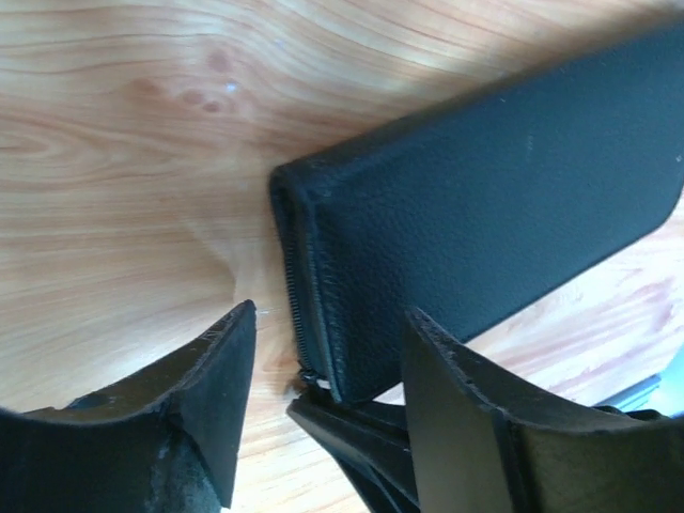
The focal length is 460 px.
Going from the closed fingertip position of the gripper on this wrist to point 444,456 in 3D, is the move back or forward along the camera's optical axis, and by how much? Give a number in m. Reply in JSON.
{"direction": "back", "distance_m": 0.061}

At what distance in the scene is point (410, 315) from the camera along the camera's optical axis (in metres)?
0.132

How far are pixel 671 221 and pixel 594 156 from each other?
0.214m

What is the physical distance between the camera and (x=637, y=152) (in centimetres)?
21.8

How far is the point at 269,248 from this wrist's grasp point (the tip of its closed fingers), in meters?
0.029

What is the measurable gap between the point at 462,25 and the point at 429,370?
0.114m

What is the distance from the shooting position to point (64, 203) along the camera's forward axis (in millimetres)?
111

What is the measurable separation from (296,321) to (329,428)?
0.047m

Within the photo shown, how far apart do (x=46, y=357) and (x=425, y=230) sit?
0.406ft

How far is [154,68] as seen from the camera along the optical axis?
10.7 cm

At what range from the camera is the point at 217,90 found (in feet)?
0.388

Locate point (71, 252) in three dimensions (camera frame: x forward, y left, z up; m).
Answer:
(0.118, 0.070, 0.001)

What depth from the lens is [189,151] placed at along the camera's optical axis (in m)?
0.122

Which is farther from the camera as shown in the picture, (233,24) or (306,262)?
(306,262)

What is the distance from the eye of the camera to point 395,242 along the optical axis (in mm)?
155

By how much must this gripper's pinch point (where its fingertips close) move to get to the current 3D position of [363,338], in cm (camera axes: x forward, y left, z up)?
(1.6, -1.3, -1.0)

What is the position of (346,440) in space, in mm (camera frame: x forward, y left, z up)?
(173, -2, -69)

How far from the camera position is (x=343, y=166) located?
13.4cm

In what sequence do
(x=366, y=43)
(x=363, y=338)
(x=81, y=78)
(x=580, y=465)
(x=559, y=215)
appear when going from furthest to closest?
1. (x=559, y=215)
2. (x=363, y=338)
3. (x=366, y=43)
4. (x=81, y=78)
5. (x=580, y=465)

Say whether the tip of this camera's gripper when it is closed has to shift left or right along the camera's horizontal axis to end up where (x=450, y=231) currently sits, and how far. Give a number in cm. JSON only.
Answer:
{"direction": "right", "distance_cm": 4.4}

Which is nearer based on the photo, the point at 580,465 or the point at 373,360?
the point at 580,465

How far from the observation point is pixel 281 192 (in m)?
0.135

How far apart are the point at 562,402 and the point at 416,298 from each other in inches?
3.81

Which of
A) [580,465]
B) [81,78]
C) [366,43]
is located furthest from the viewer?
[366,43]

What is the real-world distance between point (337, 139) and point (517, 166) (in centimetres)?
7.3

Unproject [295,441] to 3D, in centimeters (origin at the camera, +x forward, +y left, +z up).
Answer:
(22.1, 2.2, -8.9)

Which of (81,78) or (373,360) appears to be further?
(373,360)
